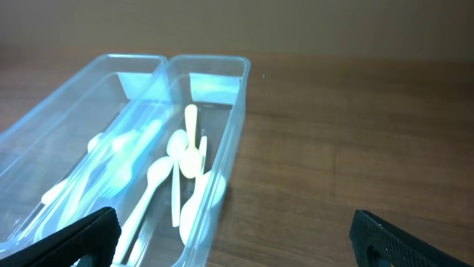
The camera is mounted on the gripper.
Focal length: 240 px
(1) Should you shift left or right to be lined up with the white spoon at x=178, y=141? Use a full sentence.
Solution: The lateral correction needed for the white spoon at x=178, y=141 is to the left.
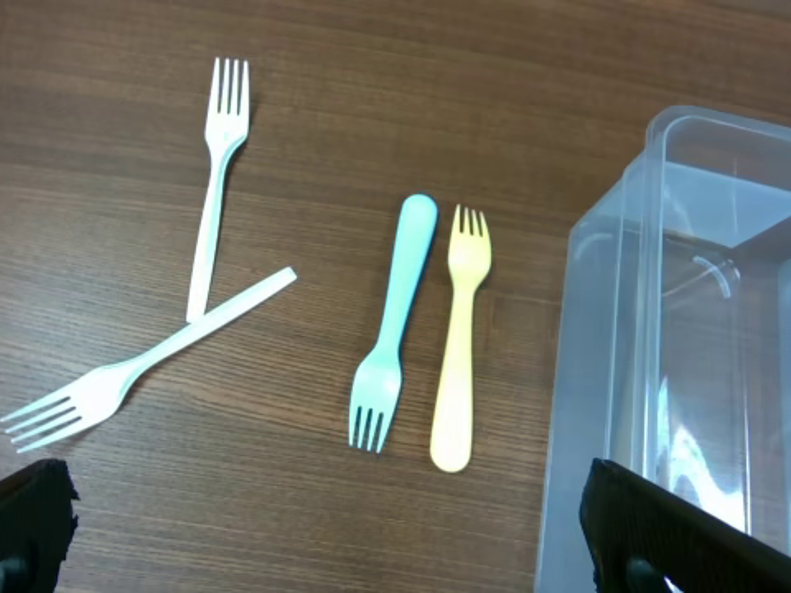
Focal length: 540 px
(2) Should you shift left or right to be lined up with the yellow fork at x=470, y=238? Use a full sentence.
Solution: The lateral correction needed for the yellow fork at x=470, y=238 is to the right.
